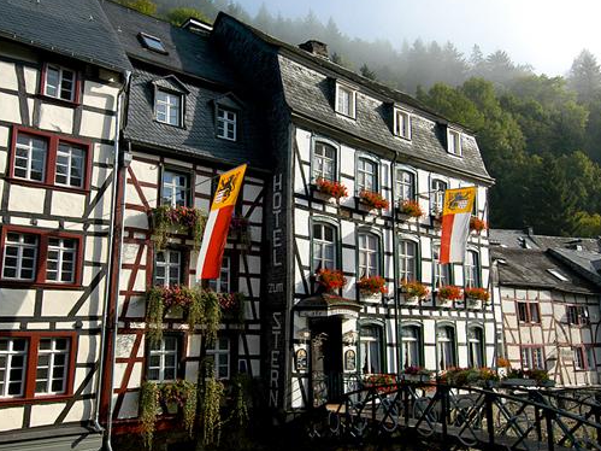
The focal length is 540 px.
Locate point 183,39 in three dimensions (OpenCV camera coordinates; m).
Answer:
(-3.96, -6.29, 18.40)

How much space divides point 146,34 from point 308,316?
10027mm

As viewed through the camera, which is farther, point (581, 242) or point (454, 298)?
point (581, 242)

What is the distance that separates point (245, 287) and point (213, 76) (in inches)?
262

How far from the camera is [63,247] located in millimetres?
12134

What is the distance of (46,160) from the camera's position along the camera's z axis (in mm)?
12285

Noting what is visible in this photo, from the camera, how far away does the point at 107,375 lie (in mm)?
12205

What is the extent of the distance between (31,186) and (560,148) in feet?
191

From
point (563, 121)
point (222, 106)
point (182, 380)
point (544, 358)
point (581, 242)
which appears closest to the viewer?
point (182, 380)

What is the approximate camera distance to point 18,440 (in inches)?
419

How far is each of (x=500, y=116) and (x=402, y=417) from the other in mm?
50439

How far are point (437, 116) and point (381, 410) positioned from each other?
12679 millimetres

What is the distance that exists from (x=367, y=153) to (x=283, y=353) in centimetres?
752

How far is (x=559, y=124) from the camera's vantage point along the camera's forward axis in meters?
61.6

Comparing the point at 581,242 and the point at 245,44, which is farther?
the point at 581,242

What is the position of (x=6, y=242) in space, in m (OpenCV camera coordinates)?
(-6.30, 0.37, 11.45)

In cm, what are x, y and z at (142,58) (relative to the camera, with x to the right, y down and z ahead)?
(-435, -459, 1493)

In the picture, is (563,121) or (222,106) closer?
(222,106)

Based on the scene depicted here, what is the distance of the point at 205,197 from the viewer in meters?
14.8

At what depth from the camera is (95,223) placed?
1260cm

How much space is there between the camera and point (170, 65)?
610 inches

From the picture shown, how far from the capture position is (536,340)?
26.7 metres

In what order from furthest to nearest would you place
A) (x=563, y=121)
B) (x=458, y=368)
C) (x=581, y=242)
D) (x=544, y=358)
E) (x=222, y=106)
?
(x=563, y=121)
(x=581, y=242)
(x=544, y=358)
(x=458, y=368)
(x=222, y=106)
